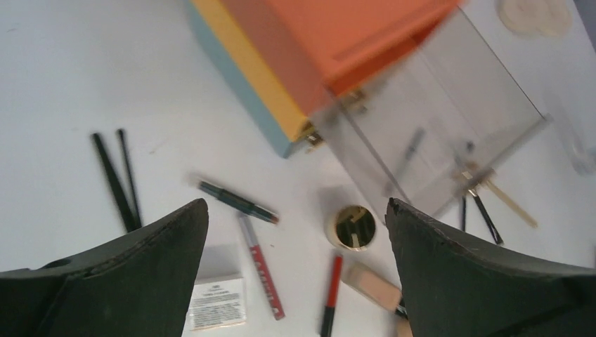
### Give the 3D distance separating pixel [460, 266] and pixel [182, 83]. In cm, please. Answer in a sentence.
The segment joining pixel [460, 266] and pixel [182, 83] has a length of 42.3 cm.

### Tell me the distance from the viewpoint to pixel [147, 151]. In cm, please. Tell me briefly.
The photo places pixel [147, 151] at a depth of 38.9 cm.

### whether pixel [422, 85] is farther from the viewer than pixel [74, 131]
no

### What's the distance to pixel [55, 154] from the camera position (cm)? Tell me briefly.
The z-distance from the camera to pixel [55, 154] is 36.7 cm.

### how far away is pixel [182, 83] from the camera in this shot
In cm, please. Tell me briefly.
The photo places pixel [182, 83] at a depth of 42.0 cm.

### From the camera's point of view, is pixel [81, 134] more than 80 cm away?
no

